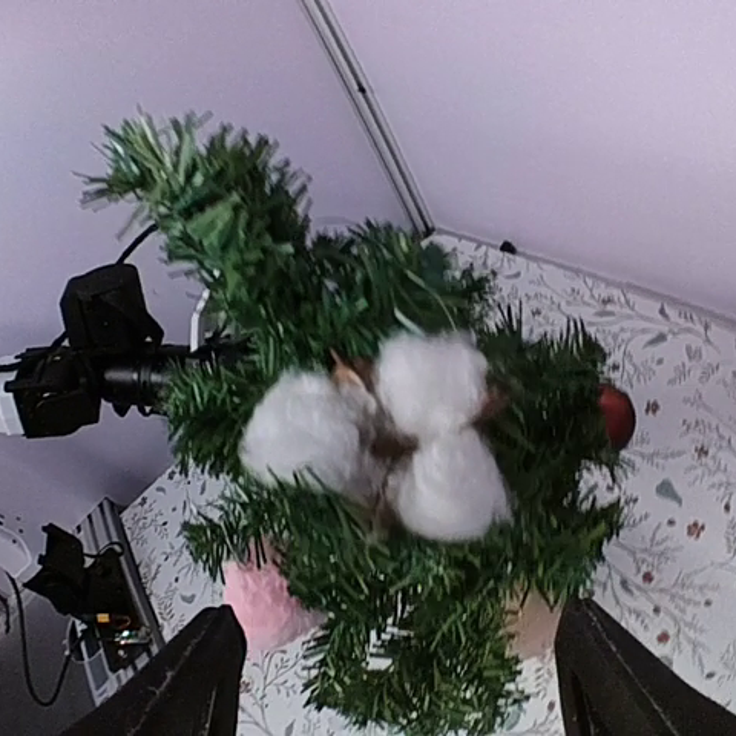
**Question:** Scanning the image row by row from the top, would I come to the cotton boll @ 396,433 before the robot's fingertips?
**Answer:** yes

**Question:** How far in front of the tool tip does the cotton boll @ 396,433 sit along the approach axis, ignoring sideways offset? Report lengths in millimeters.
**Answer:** 71 mm

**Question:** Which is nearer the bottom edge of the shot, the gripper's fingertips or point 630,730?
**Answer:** point 630,730

